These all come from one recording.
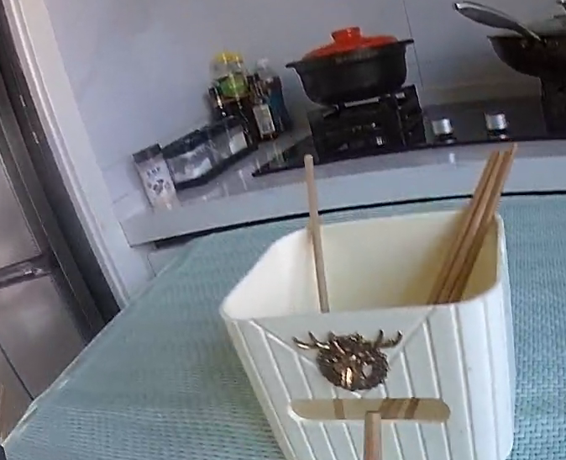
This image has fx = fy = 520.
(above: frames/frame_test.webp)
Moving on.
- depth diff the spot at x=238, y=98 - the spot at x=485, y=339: 100.0 centimetres
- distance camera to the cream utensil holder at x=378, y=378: 25.6 centimetres
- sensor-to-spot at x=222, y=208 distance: 84.4 centimetres
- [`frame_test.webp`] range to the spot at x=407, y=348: 24.4 centimetres
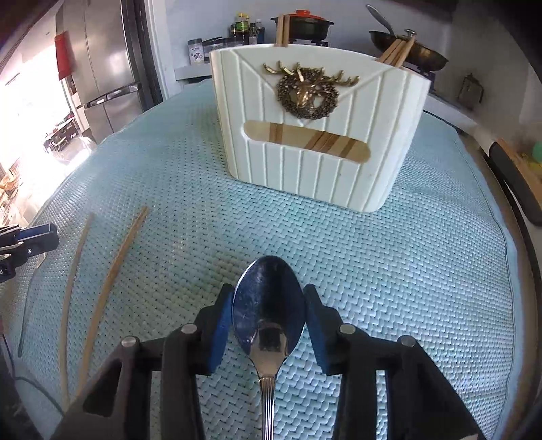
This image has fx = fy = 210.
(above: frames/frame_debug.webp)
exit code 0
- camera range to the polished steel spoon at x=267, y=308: 9.9 centimetres
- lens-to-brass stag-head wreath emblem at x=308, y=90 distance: 10.0 centimetres
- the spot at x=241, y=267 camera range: 14.3 centimetres
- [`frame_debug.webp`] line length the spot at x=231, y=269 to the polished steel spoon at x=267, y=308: 5.1 centimetres
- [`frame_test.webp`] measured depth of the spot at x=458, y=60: 112.9 centimetres
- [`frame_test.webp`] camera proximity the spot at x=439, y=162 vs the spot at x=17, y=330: The spot at x=439, y=162
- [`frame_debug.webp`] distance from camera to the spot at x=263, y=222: 16.4 centimetres
